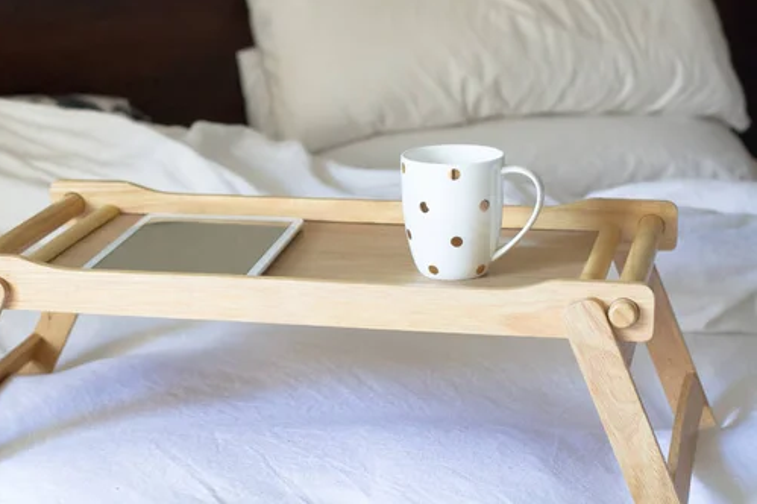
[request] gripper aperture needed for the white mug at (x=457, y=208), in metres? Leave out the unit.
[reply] 0.10
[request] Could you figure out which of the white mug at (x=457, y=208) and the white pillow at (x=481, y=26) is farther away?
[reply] white pillow
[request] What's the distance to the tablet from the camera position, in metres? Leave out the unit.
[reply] 1.48
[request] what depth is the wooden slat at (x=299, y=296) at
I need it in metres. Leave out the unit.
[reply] 1.33
